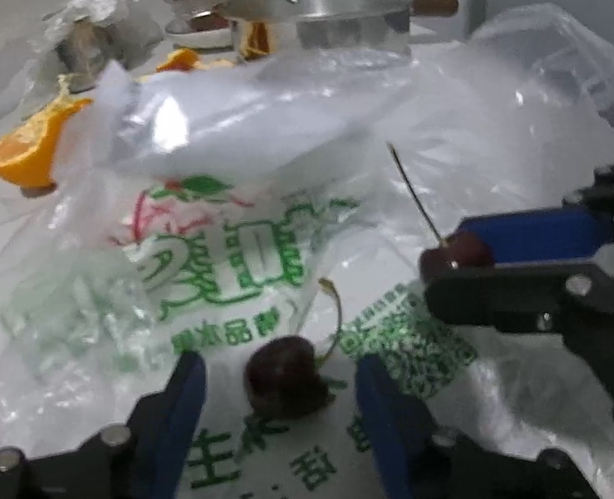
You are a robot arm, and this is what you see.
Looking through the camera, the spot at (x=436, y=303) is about 11.1 cm away.
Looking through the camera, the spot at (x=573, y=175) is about 13.9 cm away.
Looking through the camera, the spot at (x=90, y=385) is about 12.8 cm away.
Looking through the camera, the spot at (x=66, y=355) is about 12.3 cm away.
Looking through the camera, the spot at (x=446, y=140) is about 15.0 cm away.
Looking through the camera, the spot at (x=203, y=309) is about 15.5 cm away.
